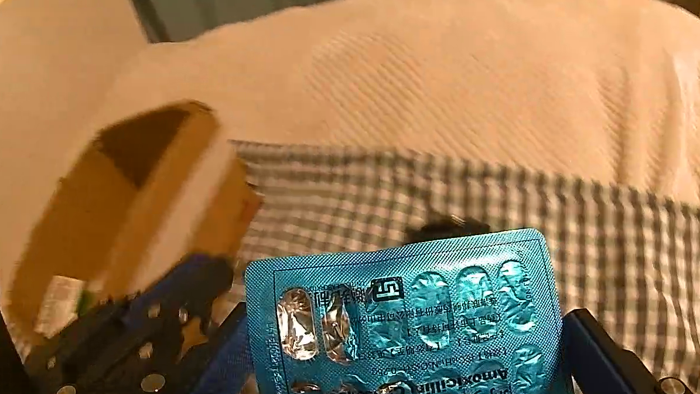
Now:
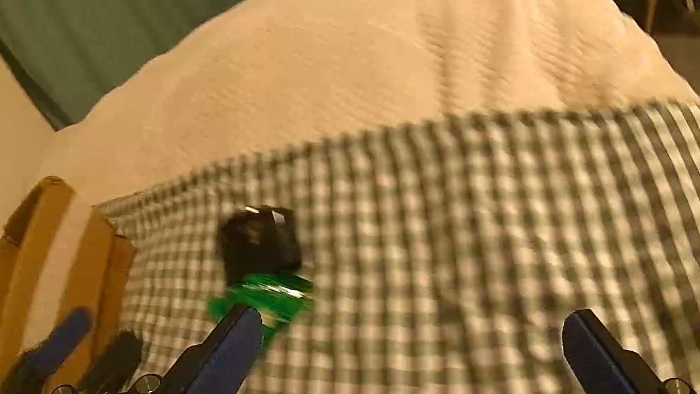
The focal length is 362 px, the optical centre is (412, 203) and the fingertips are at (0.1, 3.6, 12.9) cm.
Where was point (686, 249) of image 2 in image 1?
out of view
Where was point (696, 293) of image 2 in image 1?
out of view
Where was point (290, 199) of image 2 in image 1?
[482, 215]
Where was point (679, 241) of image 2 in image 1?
out of view
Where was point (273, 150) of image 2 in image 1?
[465, 161]
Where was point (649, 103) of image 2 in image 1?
out of view
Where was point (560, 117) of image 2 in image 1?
out of view
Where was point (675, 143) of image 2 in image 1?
out of view
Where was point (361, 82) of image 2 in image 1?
[551, 125]
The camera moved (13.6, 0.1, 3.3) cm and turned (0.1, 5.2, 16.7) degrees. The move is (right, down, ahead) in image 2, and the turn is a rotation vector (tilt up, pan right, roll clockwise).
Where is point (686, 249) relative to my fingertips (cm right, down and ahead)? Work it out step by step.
In image 1: out of view, so can't triangulate
Estimated depth ≈ 17.6 cm
Right of the camera ≈ 17.0 cm
Down from the camera ≈ 2.9 cm
From the fingertips = (right, down, depth) - fingertips = (17.0, 2.9, 17.6) - (0.1, 3.6, 12.9) = (16.9, -0.7, 4.7) cm
Between the fingers? no
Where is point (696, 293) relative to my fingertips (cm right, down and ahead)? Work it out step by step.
In image 1: out of view, so can't triangulate
Estimated depth ≈ 15.1 cm
Right of the camera ≈ 15.8 cm
Down from the camera ≈ 5.0 cm
From the fingertips = (right, down, depth) - fingertips = (15.8, 5.0, 15.1) - (0.1, 3.6, 12.9) = (15.7, 1.4, 2.2) cm
Between the fingers? no
